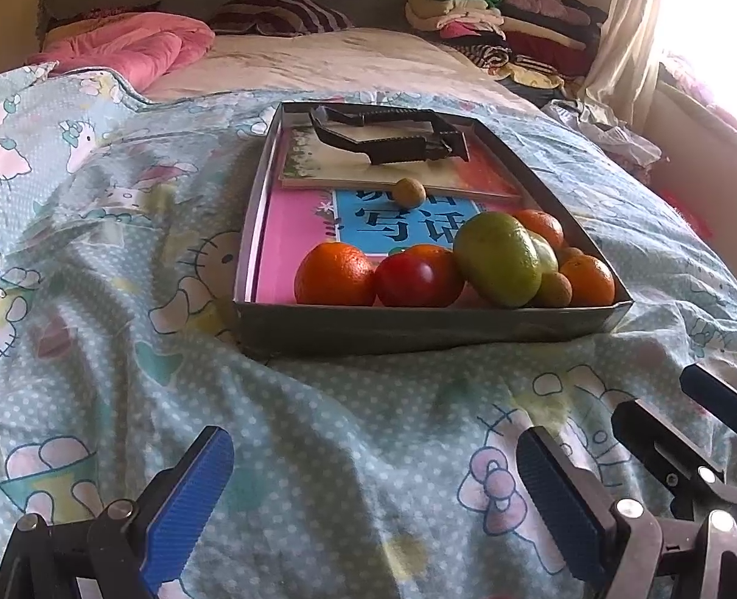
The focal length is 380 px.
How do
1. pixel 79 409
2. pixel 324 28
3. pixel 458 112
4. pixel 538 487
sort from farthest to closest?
pixel 324 28, pixel 458 112, pixel 79 409, pixel 538 487

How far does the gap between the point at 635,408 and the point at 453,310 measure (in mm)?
90

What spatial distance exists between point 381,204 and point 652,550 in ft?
0.863

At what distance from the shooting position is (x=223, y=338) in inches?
6.56

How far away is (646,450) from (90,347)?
0.826 ft

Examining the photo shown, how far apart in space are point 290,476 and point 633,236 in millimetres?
359

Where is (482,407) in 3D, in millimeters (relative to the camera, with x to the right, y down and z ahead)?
(57, 53, 174)

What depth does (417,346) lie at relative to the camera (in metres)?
0.183

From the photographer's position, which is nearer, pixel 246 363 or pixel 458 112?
pixel 246 363

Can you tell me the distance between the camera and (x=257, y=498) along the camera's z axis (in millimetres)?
127

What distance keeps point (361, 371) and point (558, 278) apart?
114 millimetres

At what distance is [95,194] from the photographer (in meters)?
0.259

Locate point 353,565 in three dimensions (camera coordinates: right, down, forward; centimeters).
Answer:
(-0.6, 10.0, 11.5)

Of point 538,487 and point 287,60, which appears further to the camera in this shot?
point 287,60

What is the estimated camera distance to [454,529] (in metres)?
0.129

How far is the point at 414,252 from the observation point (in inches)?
6.92

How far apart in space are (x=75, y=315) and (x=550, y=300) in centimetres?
26.2

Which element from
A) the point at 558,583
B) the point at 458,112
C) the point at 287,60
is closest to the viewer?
the point at 558,583

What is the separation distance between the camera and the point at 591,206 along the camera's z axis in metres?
0.330

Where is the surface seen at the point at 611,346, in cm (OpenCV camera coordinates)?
(15.0, 2.7, 19.4)

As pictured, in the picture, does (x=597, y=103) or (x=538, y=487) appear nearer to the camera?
(x=538, y=487)

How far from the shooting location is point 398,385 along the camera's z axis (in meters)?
0.177

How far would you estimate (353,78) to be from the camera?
0.612 m
